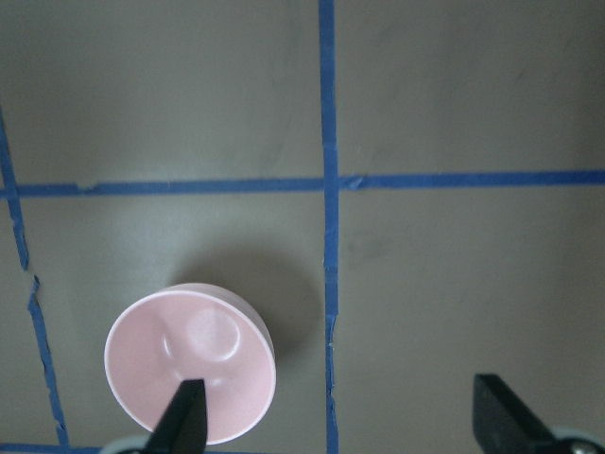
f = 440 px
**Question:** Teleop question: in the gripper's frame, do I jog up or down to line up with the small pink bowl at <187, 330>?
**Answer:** down

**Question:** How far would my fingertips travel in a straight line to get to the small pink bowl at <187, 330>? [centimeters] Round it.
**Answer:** 21

